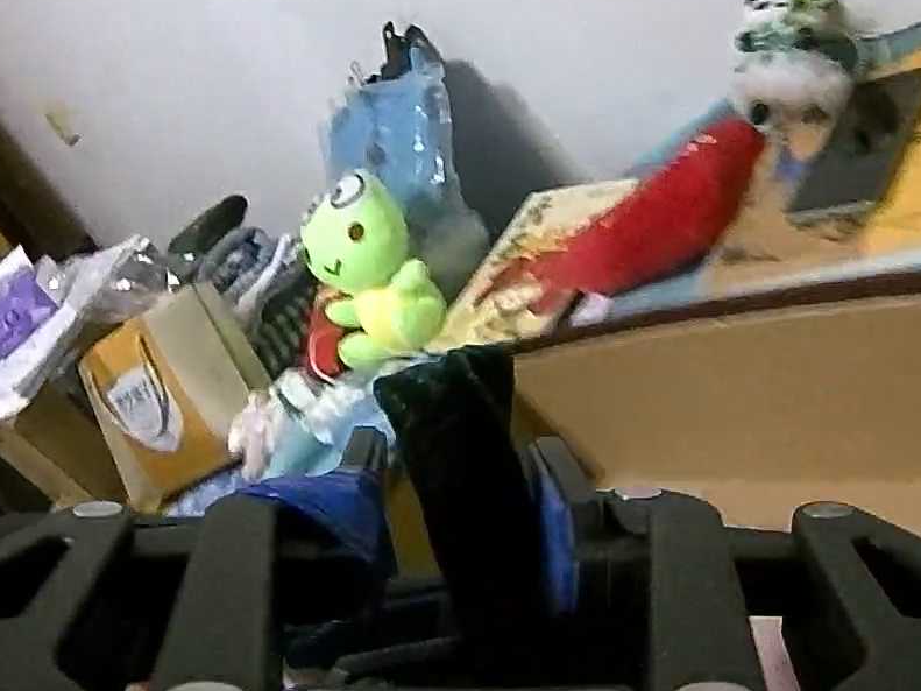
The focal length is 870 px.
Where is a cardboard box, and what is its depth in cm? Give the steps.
Location: (177, 372)
Opposite edges: (128, 323), (218, 469)
Apparent span = √((218 − 128)² + (469 − 323)²) = 172 px
Physical span ≈ 18.1 cm
Depth = focal length × physical span ÷ apparent span = 870 × 18.1 ÷ 172 = 91.6 cm
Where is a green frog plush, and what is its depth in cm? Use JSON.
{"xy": [359, 255], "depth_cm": 77.4}
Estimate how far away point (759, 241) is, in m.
0.555
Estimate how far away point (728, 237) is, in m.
0.586
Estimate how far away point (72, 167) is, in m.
1.697
